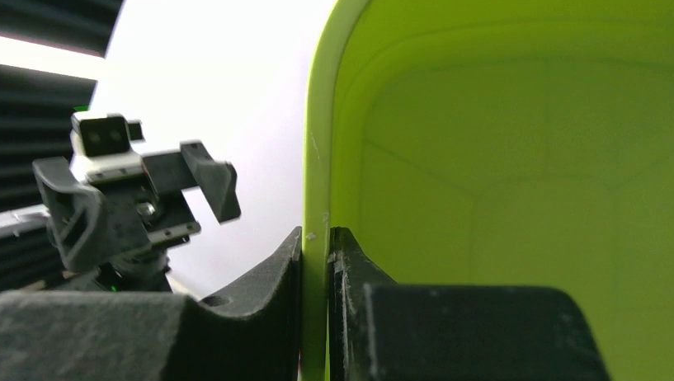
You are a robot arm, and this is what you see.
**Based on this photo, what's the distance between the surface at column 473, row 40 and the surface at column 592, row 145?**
8.6 centimeters

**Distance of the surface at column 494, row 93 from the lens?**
19.2 centimeters

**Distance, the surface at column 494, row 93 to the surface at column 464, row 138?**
2.9 centimeters

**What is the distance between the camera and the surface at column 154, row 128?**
72.4 centimeters

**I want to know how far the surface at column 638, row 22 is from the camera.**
17.9 centimeters

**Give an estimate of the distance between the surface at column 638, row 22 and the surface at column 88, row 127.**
42.7 centimeters

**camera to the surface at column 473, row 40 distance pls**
18.5 centimeters

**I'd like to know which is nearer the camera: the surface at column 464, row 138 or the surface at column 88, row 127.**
The surface at column 464, row 138

